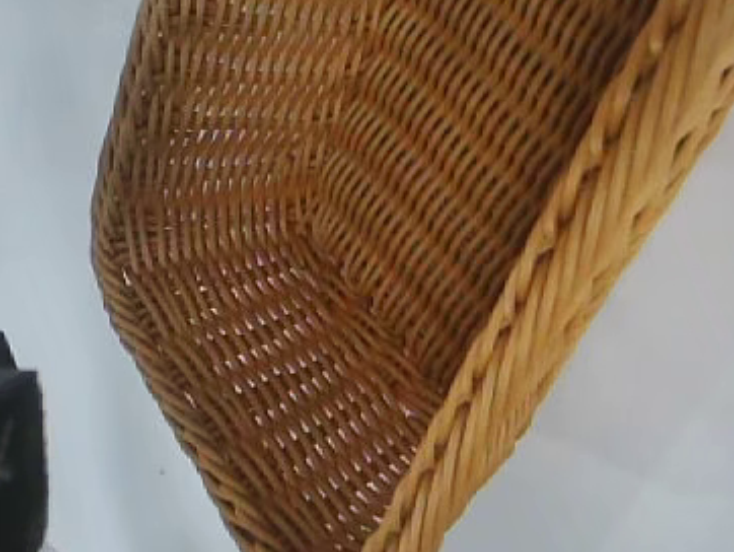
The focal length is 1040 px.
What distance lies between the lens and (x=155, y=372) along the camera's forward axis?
14.35 inches

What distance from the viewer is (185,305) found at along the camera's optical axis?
37.3cm

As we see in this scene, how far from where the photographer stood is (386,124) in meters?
0.372

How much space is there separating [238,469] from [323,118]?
131 millimetres

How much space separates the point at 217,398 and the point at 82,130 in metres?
0.287

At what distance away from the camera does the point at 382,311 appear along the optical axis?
0.385 metres

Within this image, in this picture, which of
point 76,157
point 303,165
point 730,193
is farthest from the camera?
point 76,157

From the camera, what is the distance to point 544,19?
312 mm

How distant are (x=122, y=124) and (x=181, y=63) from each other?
29mm

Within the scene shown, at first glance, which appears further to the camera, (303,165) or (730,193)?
(303,165)

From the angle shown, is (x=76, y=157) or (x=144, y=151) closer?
(x=144, y=151)

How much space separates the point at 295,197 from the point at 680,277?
0.168 metres

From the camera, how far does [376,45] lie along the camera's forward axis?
370mm

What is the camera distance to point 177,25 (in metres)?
0.345

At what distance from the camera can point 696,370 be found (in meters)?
0.294

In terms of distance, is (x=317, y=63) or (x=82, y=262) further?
(x=82, y=262)

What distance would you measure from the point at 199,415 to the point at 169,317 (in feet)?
0.121

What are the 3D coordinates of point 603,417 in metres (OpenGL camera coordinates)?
(0.073, -0.043, -0.323)

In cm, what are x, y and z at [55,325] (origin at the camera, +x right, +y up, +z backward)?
(-19.1, -2.9, -65.9)

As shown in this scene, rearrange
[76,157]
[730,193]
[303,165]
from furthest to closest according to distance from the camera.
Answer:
[76,157], [303,165], [730,193]

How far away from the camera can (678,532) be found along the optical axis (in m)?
0.309

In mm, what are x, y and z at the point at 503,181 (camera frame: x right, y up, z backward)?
(44, 30, -334)

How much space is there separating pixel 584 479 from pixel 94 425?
1.239 feet
